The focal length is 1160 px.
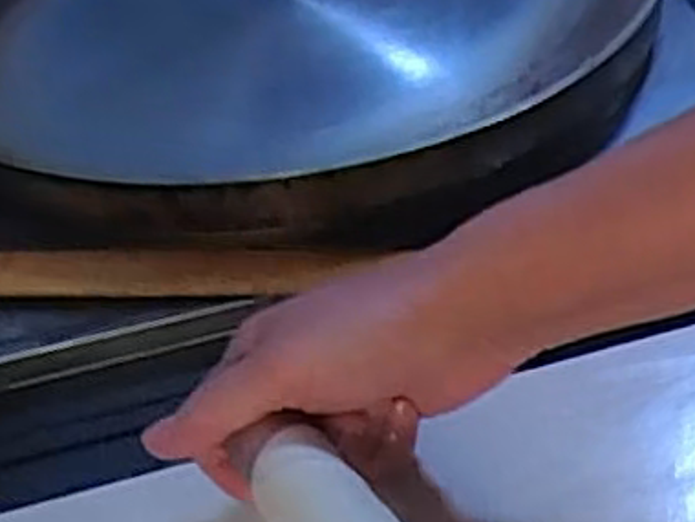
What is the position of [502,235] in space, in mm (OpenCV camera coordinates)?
(51, -8, 380)

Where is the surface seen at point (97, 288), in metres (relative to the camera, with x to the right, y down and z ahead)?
(-0.143, 0.017, 0.699)

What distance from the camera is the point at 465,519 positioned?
1.418 feet

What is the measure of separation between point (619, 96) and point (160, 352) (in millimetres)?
336

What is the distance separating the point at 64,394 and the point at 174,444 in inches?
11.69

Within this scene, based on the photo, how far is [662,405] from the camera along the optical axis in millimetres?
481

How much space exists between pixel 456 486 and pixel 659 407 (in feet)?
0.33

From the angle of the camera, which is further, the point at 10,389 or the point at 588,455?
the point at 10,389

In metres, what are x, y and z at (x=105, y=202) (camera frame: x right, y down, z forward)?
(-0.140, -0.033, 0.708)

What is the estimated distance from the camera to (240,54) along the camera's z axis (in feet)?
2.74

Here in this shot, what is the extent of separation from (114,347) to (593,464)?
322 mm

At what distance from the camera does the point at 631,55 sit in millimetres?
741

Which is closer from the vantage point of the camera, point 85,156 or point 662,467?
point 662,467

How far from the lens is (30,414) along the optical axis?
2.287 feet

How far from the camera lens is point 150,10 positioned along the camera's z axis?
2.835 feet

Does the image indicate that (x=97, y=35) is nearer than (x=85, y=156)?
No

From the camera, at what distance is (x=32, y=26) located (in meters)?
0.89

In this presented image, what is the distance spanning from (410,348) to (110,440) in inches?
15.19

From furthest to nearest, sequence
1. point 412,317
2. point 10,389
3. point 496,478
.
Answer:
point 10,389 > point 496,478 > point 412,317

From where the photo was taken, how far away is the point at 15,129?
77.8 cm

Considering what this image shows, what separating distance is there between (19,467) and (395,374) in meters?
0.43

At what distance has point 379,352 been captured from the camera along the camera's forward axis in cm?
38.8

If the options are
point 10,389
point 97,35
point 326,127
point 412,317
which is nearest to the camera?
point 412,317
